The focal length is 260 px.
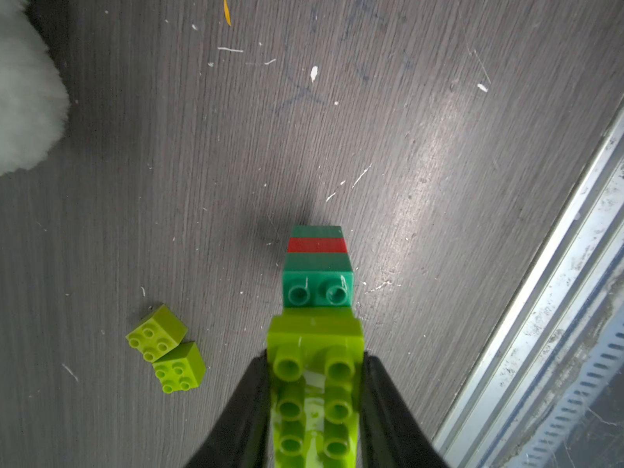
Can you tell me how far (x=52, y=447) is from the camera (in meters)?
0.288

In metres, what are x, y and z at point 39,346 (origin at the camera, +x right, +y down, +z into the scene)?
(-0.254, 0.097, 0.245)

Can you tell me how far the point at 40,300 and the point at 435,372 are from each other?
0.366m

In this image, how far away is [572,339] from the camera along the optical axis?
0.801 ft

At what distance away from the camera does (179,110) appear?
0.179m

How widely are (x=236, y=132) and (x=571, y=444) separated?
0.447 metres

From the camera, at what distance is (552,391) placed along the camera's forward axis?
26.5cm

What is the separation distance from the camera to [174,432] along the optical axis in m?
0.282

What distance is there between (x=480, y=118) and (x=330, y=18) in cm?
12.1

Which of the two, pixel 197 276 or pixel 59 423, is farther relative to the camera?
pixel 59 423

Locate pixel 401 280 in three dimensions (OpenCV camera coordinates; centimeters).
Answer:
(7.6, 3.6, 22.5)

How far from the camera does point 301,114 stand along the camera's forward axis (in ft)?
0.593

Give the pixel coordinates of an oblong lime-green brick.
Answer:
(313, 405)

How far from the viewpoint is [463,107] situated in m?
0.181

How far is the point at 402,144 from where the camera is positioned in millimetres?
188

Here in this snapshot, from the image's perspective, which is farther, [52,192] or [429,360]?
[429,360]

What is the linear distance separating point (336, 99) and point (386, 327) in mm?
185

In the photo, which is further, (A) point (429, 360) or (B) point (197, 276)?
(A) point (429, 360)
